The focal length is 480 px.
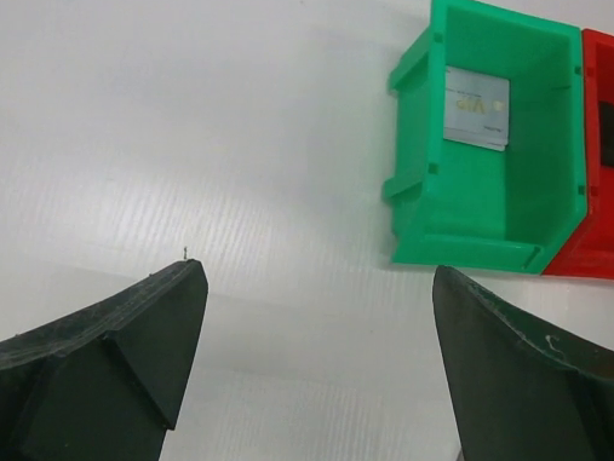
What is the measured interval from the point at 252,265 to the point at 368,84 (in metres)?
0.17

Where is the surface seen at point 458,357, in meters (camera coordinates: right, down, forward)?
(0.037, 0.031, 0.115)

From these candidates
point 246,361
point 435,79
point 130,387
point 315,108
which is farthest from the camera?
point 315,108

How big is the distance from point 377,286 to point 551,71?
0.21 meters

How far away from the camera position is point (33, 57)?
1.067 ft

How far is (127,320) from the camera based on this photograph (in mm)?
97

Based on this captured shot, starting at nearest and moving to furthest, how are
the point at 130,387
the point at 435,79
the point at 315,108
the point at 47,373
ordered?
the point at 47,373, the point at 130,387, the point at 435,79, the point at 315,108

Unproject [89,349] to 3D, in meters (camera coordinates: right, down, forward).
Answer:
(-0.037, 0.020, 0.083)

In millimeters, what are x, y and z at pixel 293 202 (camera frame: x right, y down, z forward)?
(-9, -21, 348)

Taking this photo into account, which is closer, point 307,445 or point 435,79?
point 435,79

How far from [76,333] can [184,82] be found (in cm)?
28.8

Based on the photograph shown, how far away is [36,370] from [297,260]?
10.85 inches

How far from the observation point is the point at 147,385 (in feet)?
0.35

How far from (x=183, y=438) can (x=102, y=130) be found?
21.3 centimetres

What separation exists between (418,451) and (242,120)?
0.27 m

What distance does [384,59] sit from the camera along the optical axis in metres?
0.38

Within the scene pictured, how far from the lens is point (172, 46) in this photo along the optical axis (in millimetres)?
346

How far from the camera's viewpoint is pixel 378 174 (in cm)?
36.5

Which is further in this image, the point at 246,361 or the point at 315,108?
the point at 315,108

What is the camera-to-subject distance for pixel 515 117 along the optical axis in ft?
1.25

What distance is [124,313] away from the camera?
0.10m

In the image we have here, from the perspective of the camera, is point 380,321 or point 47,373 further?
point 380,321

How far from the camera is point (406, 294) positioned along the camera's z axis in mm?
357
